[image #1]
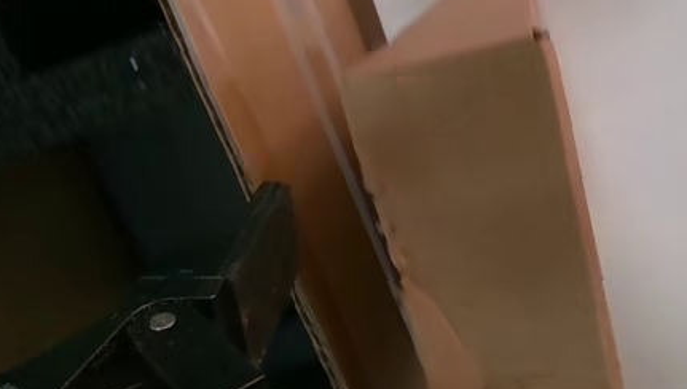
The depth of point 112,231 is 57.9cm.
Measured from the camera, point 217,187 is 55.1cm away.
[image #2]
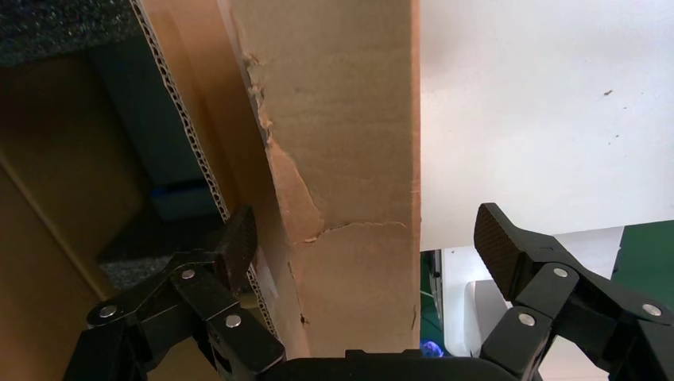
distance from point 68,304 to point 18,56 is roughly 26.1cm
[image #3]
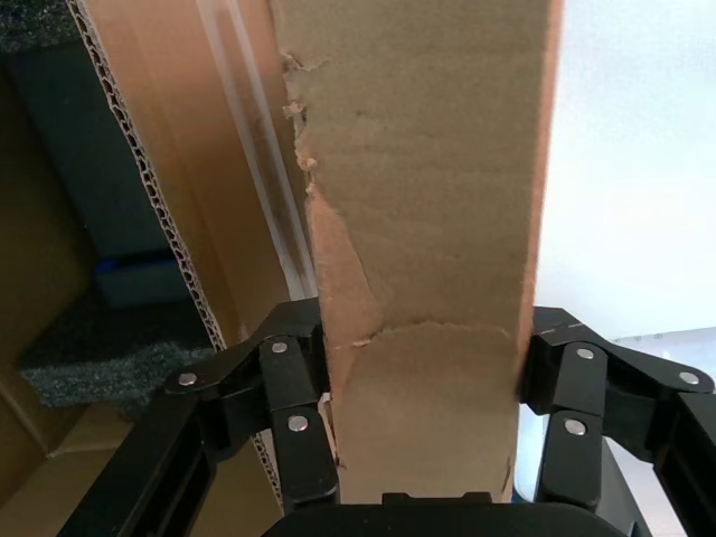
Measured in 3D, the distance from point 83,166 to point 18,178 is 5.2cm.
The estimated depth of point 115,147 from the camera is 44.2cm.
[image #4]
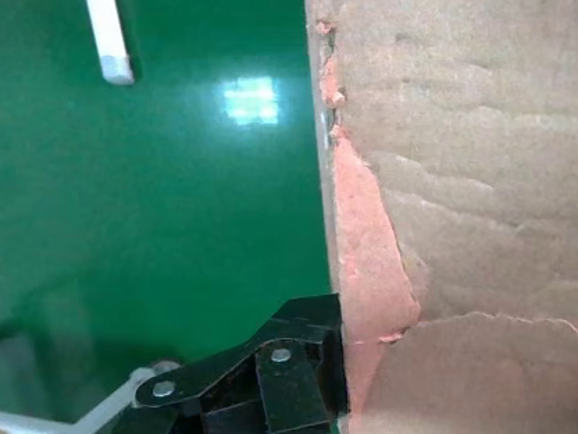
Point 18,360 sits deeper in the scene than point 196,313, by 42.7cm.
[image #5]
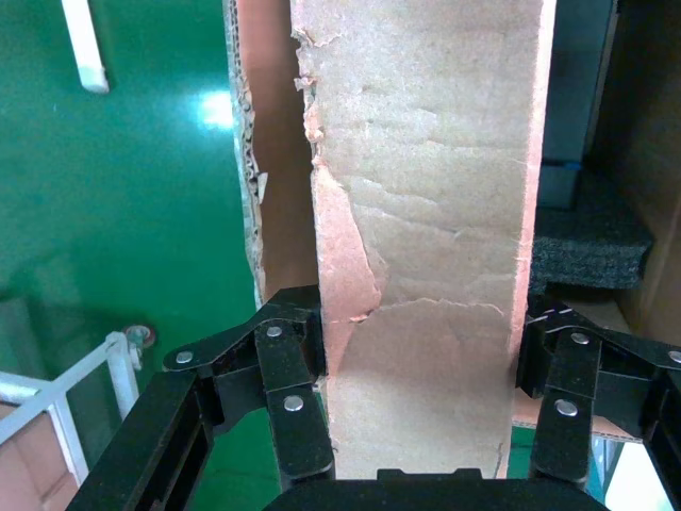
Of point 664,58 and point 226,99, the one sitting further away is point 226,99.
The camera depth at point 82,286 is 169.8cm.
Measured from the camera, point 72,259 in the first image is 54.4cm away.
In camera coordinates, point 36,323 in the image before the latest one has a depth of 204.7cm.
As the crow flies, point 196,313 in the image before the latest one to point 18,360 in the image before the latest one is 79.2cm.
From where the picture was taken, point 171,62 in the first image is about 39.9cm away.
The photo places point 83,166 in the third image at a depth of 45.4cm.
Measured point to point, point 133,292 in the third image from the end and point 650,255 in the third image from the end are 46.5cm apart.
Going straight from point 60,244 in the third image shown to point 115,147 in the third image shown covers 11.6cm.
